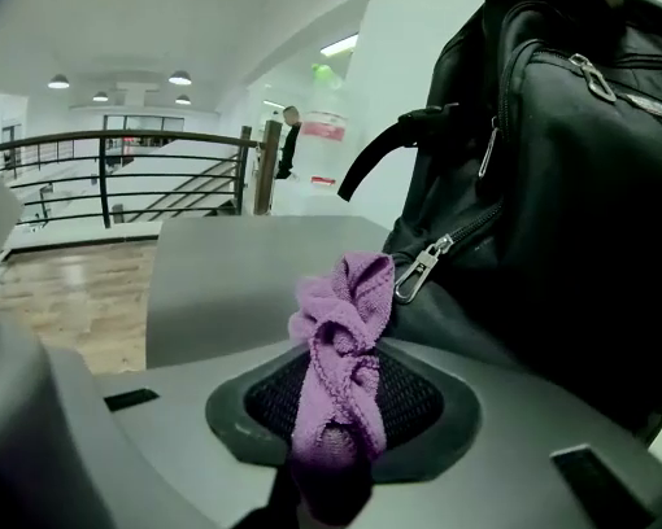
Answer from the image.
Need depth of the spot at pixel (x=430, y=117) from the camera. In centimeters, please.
It's roughly 12.4 cm from the lens.

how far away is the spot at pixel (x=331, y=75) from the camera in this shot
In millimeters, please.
566 mm or so.

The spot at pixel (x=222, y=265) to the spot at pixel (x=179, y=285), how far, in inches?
I get 3.7 in.

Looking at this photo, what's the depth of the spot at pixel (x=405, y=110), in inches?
About 24.7 in.

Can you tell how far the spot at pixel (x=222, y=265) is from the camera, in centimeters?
Approximately 35.8 cm.

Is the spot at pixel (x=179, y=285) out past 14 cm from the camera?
Yes

